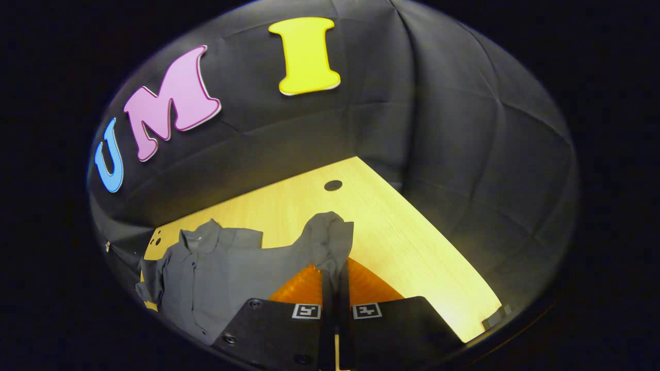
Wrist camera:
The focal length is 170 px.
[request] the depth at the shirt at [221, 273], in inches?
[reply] Estimated at 10.6 inches.
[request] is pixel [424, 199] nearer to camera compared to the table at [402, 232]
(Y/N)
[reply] N
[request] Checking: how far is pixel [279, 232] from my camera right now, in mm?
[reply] About 360 millimetres.
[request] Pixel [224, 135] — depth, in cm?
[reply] 35.8 centimetres from the camera.
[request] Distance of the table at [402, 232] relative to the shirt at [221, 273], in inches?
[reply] ~15.9 inches
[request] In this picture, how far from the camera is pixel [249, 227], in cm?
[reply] Somewhere near 39.5 centimetres.
